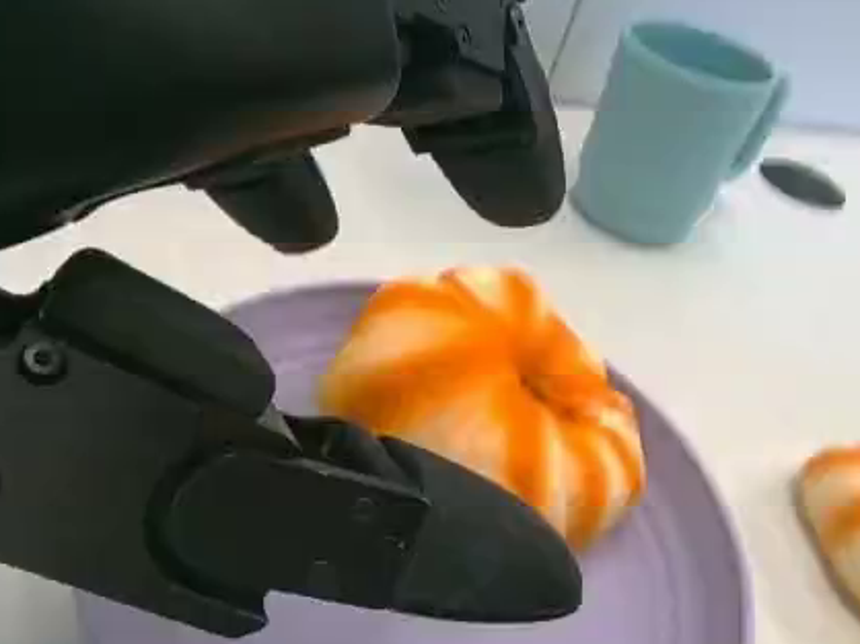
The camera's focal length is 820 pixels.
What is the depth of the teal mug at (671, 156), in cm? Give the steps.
Real size ≈ 11.1 cm
Opposite edges: (642, 243), (715, 33)
Size in the image = sqrt((715 - 642)^2 + (243 - 33)^2) = 222 px
Distance = focal length * real size / size in the image = 820 * 11.1 / 222 = 41.0 cm
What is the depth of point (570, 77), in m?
0.51
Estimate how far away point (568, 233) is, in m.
0.43
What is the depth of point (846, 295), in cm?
44.0
